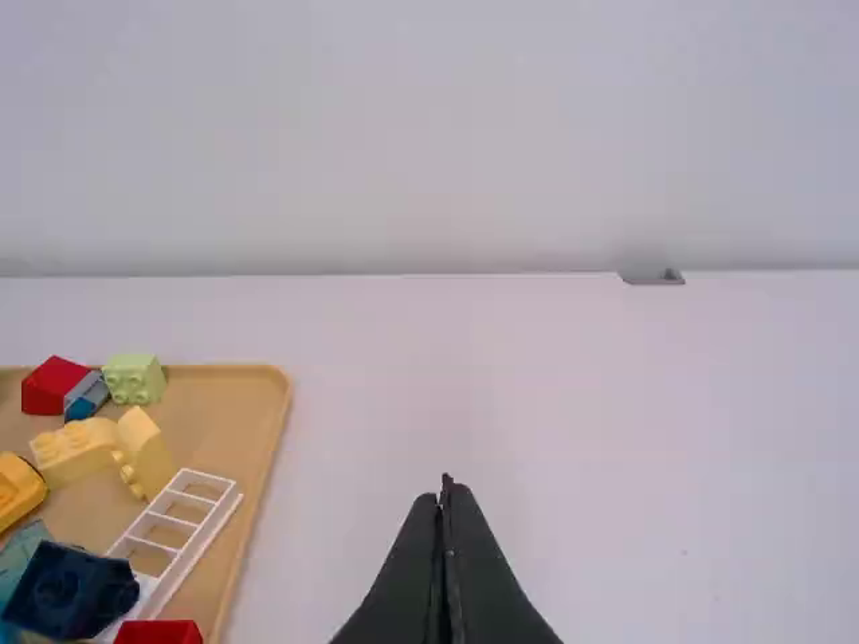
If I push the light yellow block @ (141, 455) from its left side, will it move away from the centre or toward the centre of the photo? toward the centre
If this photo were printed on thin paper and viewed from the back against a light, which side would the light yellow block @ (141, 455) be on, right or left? right
